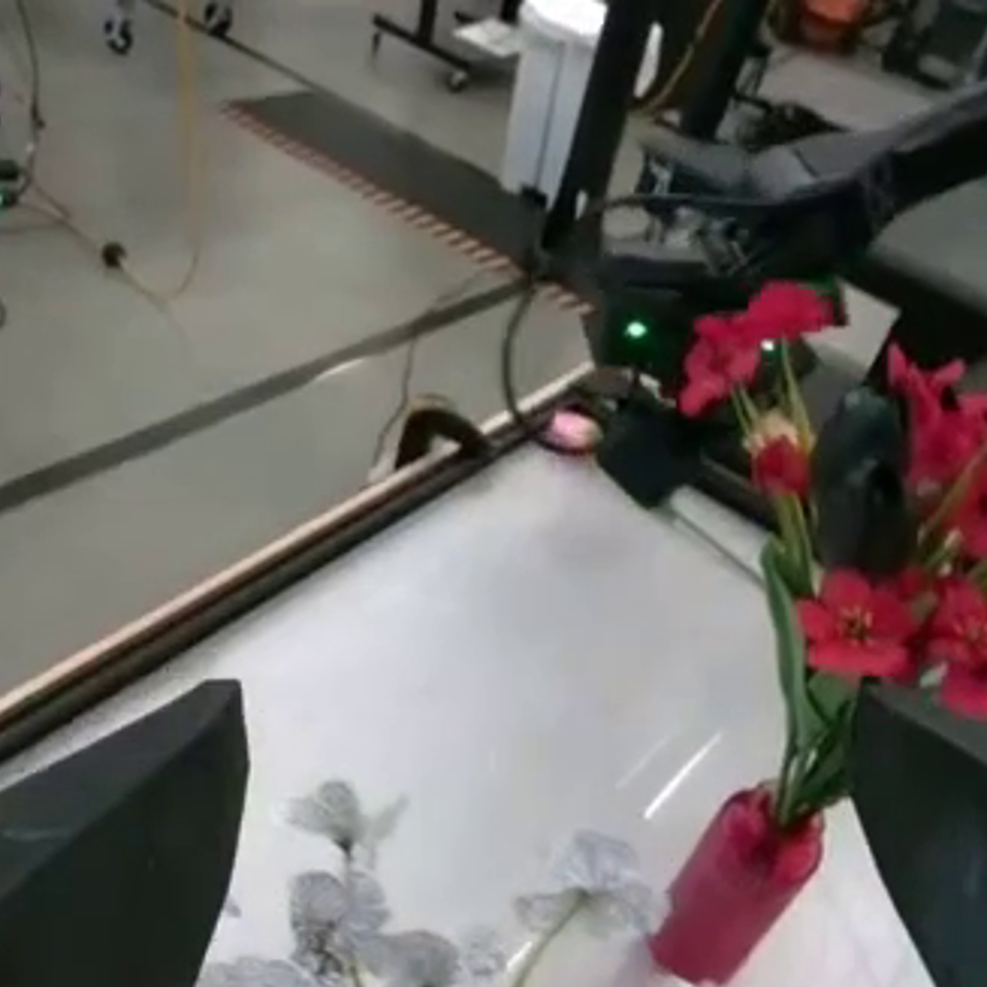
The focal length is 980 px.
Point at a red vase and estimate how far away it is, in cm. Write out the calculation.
Position in the image: (750, 864)
Edges: (690, 860), (779, 916)
Size in pixels = sqrt((779 - 690)^2 + (916 - 860)^2) = 105 px
Physical size ≈ 4.8 cm
Depth = focal length * physical size / size in pixels = 980 * 4.8 / 105 = 44.8 cm
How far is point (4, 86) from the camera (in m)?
3.52
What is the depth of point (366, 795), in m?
0.57
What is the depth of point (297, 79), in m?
4.16
